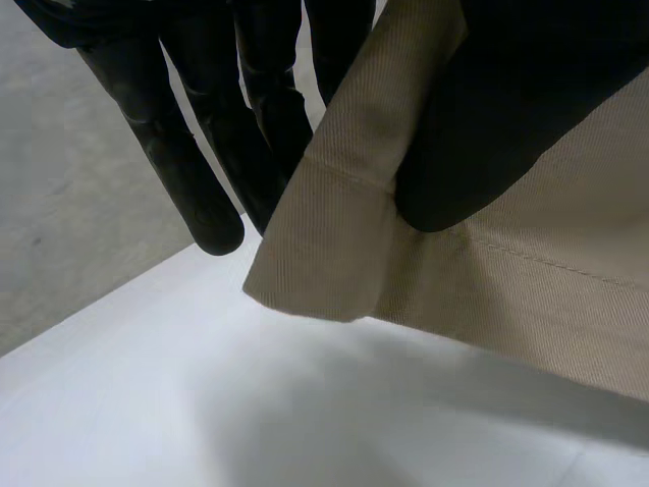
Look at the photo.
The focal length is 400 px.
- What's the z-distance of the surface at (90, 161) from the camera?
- 0.511 m
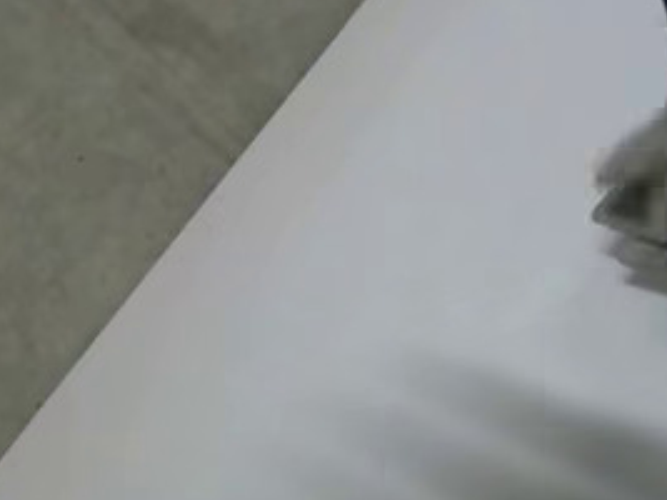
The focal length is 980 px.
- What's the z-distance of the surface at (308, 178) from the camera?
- 0.567 m
